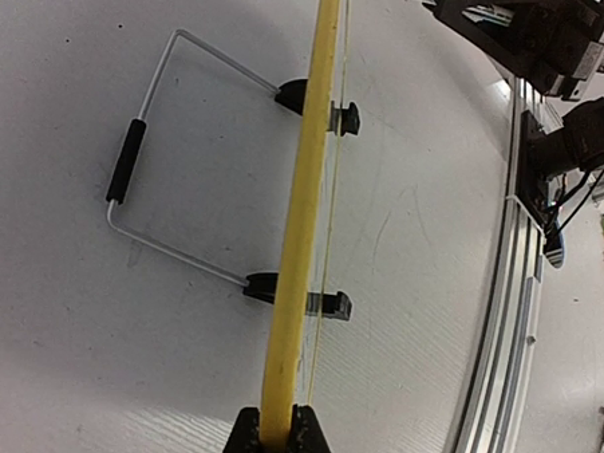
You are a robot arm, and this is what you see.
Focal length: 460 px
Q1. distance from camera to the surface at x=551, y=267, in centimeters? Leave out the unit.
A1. 57.1

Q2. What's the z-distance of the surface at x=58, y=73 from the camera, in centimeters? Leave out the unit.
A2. 24.7

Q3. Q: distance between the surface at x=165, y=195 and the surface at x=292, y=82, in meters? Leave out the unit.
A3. 0.150

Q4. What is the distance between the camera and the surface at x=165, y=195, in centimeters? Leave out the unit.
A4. 27.4

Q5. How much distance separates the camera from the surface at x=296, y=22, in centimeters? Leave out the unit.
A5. 39.7

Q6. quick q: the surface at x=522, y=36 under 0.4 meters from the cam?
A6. Yes.

